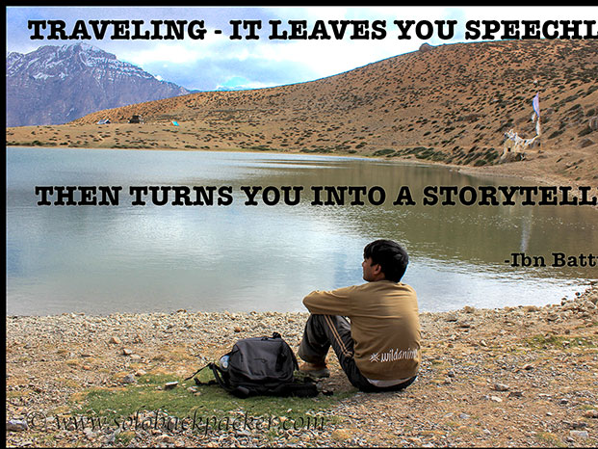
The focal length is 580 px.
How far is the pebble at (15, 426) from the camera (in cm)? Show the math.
Endpoints: (6, 424), (27, 426)
Real size ≈ 12.6 cm
Size in pixels = √((27 - 6)² + (426 - 424)²) = 21 px
Distance = focal length × real size / size in pixels = 580 × 12.6 / 21 = 348.0 cm
